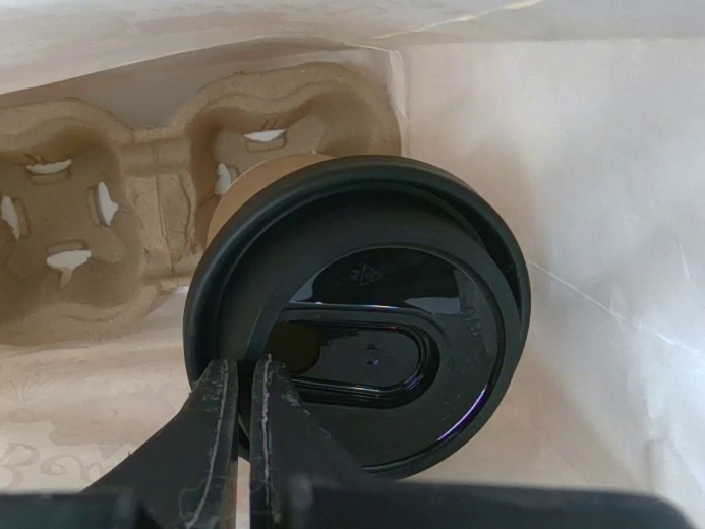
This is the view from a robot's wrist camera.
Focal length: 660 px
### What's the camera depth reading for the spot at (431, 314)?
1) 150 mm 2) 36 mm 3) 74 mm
1)

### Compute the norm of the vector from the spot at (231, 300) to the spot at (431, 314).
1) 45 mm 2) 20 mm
1)

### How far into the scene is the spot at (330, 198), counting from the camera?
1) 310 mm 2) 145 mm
2)

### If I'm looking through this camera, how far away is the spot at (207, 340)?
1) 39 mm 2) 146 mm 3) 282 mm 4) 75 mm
2)

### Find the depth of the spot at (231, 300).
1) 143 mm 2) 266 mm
1)

